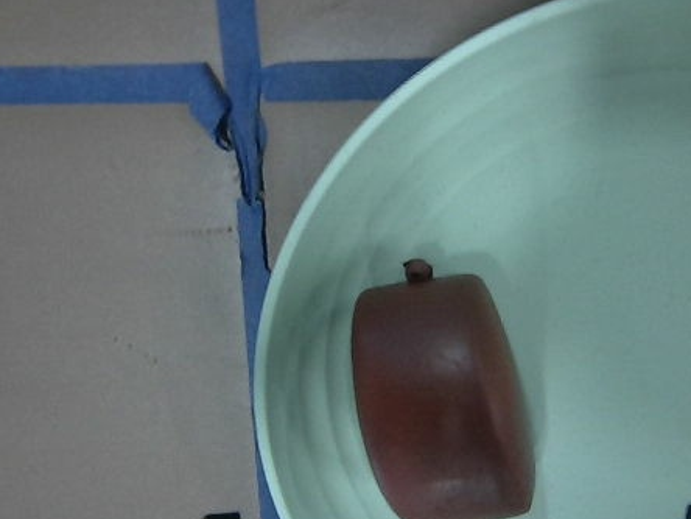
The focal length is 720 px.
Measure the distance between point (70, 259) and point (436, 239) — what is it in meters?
0.105

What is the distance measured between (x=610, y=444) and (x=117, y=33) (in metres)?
0.171

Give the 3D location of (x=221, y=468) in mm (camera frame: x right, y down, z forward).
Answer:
(-37, 63, 221)

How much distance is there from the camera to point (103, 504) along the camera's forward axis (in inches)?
9.13

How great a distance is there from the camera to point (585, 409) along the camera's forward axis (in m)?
0.191

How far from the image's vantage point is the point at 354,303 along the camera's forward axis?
0.625ft

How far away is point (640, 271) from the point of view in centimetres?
18.0

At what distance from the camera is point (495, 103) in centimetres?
16.4

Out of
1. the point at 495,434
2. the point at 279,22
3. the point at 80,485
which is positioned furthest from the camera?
the point at 80,485

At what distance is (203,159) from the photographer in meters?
0.198

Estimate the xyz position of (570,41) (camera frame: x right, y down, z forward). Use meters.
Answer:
(0.049, -0.047, 0.153)

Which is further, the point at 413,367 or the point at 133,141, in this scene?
the point at 133,141

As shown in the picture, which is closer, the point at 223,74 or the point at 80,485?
the point at 223,74

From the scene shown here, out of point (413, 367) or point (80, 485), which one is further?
point (80, 485)

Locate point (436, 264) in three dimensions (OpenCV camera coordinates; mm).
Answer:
(24, 1, 186)

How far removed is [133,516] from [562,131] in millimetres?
174

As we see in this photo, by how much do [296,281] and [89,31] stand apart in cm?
8.7

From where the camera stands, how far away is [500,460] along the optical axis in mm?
162

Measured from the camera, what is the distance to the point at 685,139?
168 millimetres

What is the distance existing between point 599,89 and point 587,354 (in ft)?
0.227

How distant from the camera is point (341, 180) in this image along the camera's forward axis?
164mm

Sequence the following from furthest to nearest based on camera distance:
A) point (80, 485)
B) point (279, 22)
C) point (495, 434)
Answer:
point (80, 485)
point (279, 22)
point (495, 434)

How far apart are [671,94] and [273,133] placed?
0.325ft
